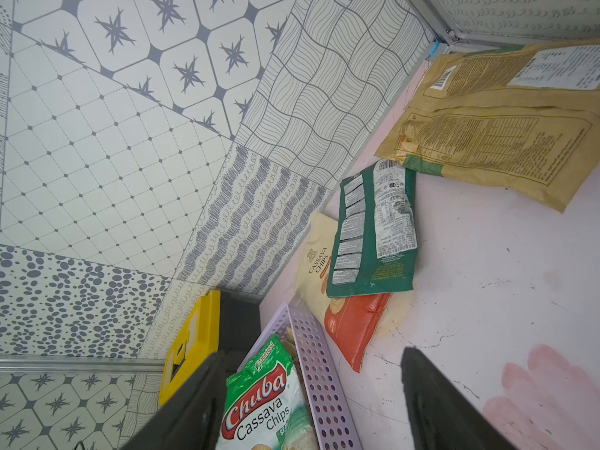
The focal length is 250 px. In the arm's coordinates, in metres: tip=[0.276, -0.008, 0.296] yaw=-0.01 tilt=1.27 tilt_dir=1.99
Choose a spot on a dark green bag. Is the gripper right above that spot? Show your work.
Dark green bag: pixel (376, 224)
Going straight down, the gripper lands at: (560, 388)
Gap right in the image ~ -0.152 m
Gap up in the image ~ 0.237 m
Image right, in the arm's axes = (cos(yaw), sin(yaw)) = (cos(-0.01), sin(-0.01)) = (1.000, -0.010)
Image up, in the arm's axes = (-sin(yaw), cos(yaw)) = (0.010, 1.000)
Move = gap right * image right + gap up * image up = -0.152 * (1.000, -0.010) + 0.237 * (0.010, 1.000) = (-0.150, 0.239) m
New position = tip + move = (0.276, -0.008) + (-0.150, 0.239) = (0.126, 0.231) m
Length of the move = sqrt((-0.150)**2 + 0.239**2) = 0.282 m
Lined up (within 0.02 m)? 0.282 >= 0.02, so no
